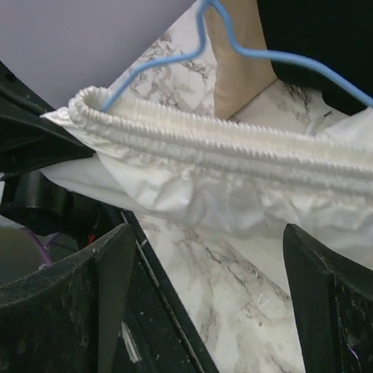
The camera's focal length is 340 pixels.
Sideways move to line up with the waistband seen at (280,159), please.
0.042 meters right

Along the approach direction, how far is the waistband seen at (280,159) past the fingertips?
0.067 meters

